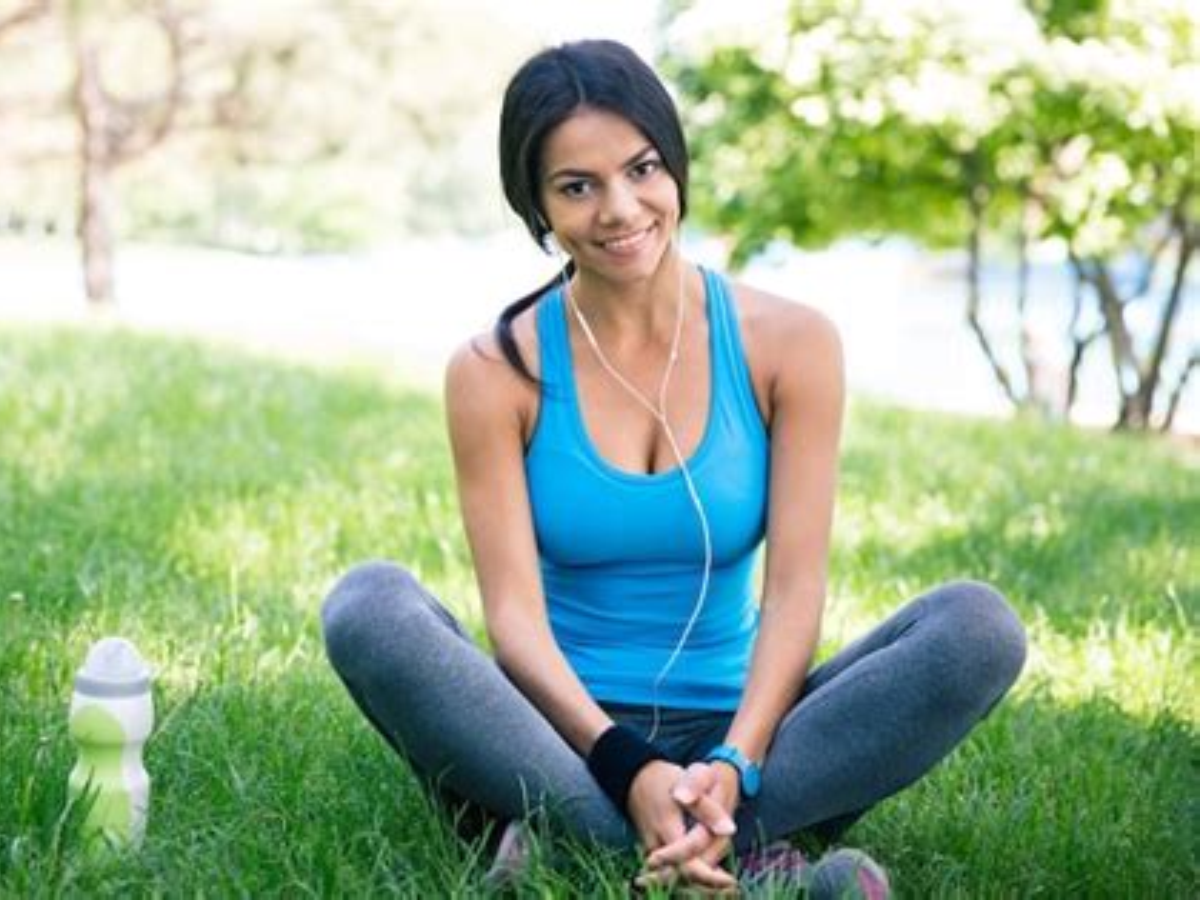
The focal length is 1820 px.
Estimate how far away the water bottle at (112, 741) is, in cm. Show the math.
Endpoints: (110, 636), (110, 846)
Actual size ≈ 29.2 cm
Size in pixels = 846 − 636 = 210 px
Depth = focal length × actual size ÷ size in pixels = 1820 × 29.2 ÷ 210 = 253.1 cm
